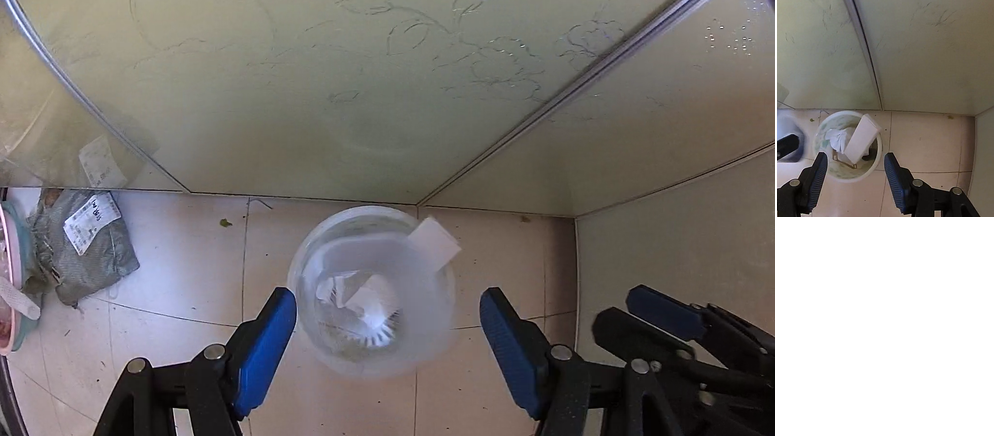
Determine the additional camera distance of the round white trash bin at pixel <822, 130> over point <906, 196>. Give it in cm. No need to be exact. 27 cm, approximately.
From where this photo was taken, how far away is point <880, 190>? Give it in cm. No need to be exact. Roughly 45 cm.
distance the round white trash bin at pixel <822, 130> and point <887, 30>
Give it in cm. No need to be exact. My estimate is 30 cm.
